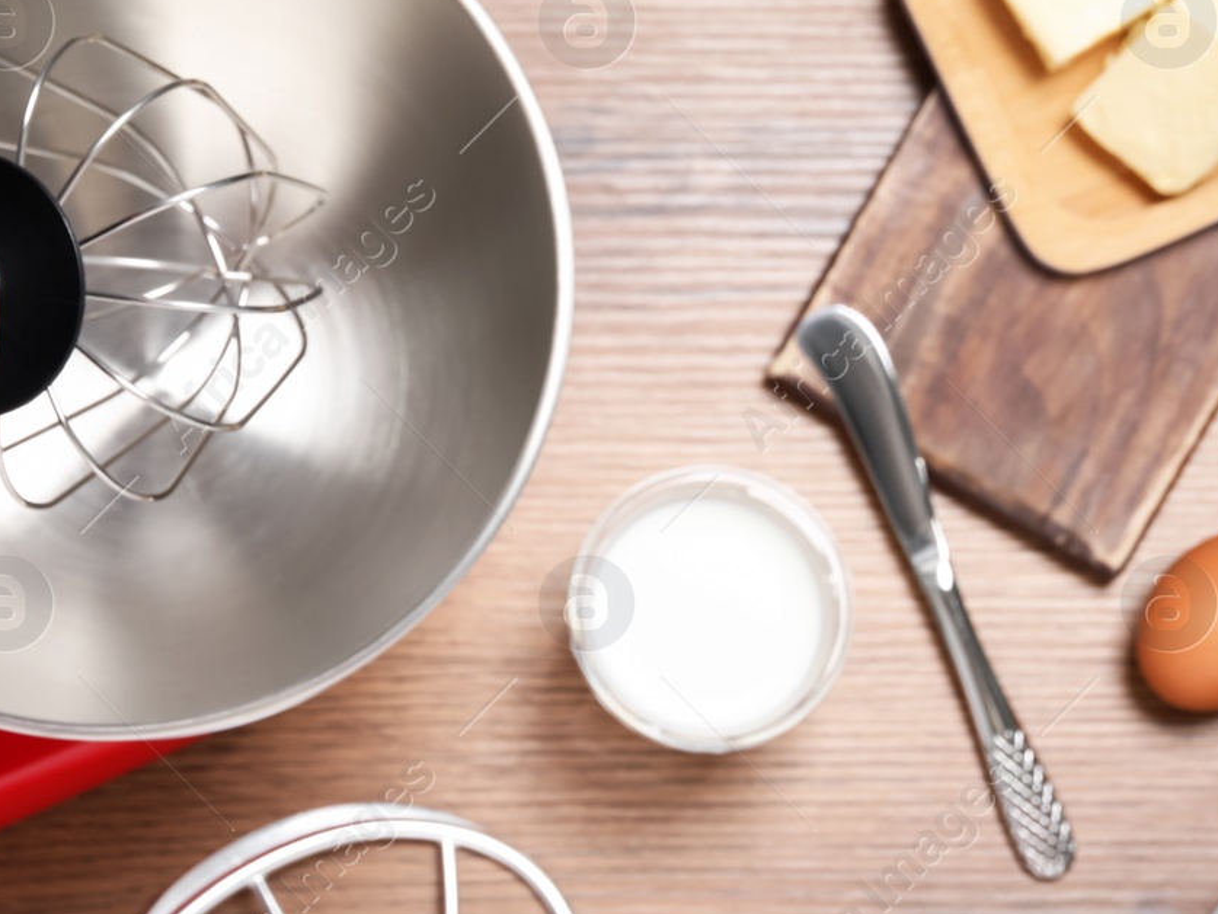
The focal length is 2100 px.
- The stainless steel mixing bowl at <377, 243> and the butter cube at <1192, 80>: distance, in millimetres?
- 225 mm
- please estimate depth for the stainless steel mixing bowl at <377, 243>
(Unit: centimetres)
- 52.8 cm
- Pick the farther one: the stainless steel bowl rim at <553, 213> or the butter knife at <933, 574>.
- the butter knife
